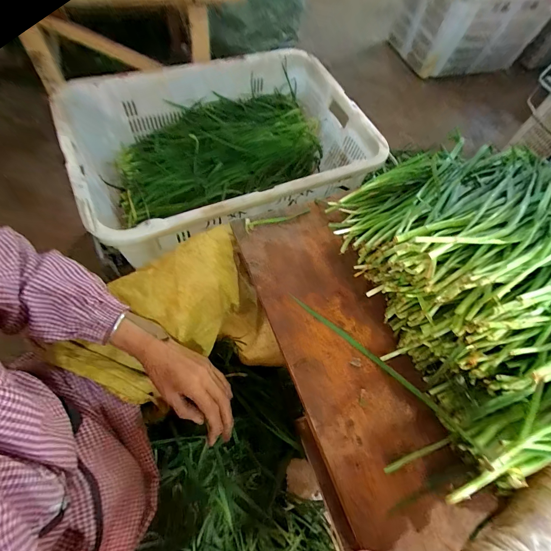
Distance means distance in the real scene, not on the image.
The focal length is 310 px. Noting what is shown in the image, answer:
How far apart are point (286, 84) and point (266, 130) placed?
0.252m

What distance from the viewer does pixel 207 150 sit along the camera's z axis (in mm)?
862

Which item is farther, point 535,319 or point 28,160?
point 28,160

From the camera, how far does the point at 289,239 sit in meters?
0.474

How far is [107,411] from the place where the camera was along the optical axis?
1.322ft

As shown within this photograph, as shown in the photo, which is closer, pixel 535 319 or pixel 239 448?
pixel 535 319

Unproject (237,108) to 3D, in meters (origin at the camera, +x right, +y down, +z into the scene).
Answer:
(-0.121, -0.525, 0.963)

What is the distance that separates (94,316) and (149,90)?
2.218 feet

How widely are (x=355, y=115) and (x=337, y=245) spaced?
53.5 cm

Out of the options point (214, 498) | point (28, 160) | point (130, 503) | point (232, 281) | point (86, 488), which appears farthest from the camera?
point (28, 160)

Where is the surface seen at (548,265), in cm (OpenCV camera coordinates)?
(27.9, -1.0, 31.2)

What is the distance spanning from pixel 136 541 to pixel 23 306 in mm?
304

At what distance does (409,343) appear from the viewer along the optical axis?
1.269ft

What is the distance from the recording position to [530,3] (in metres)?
1.248

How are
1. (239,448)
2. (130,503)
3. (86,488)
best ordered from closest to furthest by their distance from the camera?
(86,488) → (130,503) → (239,448)

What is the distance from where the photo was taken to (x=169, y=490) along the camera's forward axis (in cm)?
52.9

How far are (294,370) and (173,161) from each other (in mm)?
706

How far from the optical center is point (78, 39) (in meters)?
0.736

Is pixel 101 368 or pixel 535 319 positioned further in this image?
pixel 101 368

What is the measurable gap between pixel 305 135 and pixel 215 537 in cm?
97.1

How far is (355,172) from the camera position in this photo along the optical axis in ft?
2.320

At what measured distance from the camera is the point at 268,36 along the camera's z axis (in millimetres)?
1463

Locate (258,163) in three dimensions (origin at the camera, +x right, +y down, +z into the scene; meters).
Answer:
(-0.051, -0.327, 0.892)
